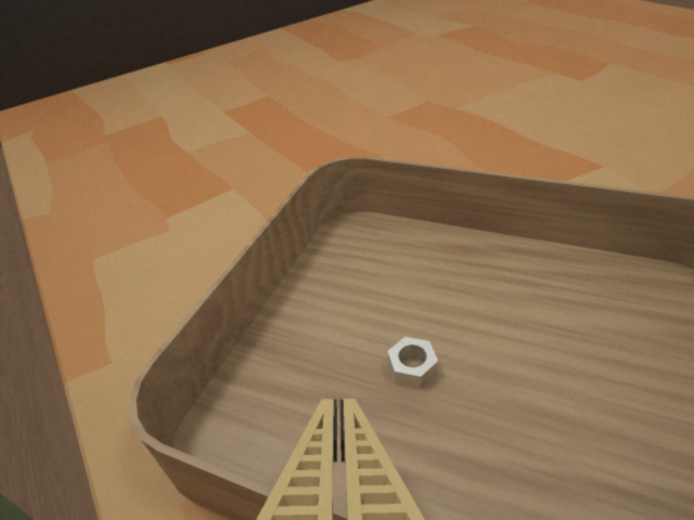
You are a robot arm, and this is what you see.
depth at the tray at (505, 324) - 23.8 cm.
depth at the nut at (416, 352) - 22.5 cm.
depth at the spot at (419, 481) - 18.6 cm.
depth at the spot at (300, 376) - 22.7 cm.
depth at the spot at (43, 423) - 133.9 cm.
